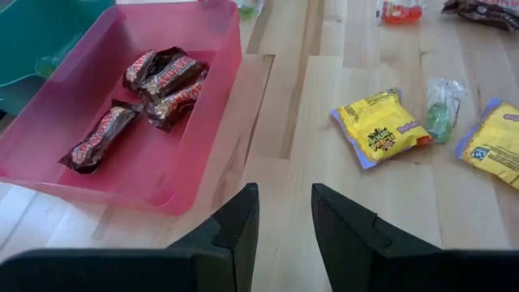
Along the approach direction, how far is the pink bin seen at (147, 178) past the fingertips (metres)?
approx. 0.152m
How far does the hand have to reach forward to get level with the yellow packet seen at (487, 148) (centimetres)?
approx. 11.8cm
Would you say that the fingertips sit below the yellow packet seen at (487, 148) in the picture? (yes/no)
yes
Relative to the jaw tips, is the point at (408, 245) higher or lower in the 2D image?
lower
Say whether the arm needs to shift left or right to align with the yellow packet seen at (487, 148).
right
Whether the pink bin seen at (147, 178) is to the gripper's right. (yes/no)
no
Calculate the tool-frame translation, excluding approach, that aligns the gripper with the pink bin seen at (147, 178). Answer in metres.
left by 0.131m, then down by 0.069m
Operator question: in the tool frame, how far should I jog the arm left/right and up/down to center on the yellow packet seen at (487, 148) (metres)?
right by 0.188m, then down by 0.023m
